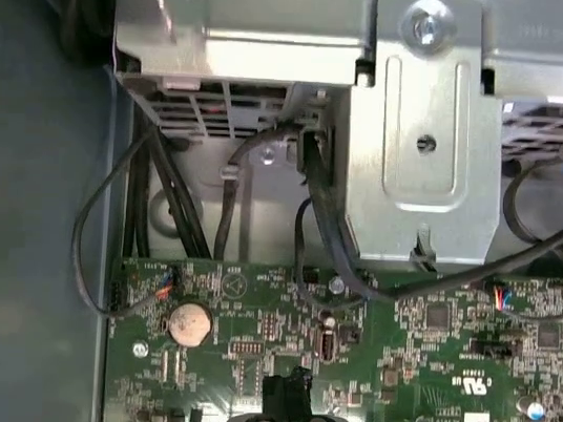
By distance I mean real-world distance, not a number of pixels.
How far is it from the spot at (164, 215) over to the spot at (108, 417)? approx. 10.3 cm
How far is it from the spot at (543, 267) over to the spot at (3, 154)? approx. 25.2 cm
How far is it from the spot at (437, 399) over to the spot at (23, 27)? approx. 23.3 cm
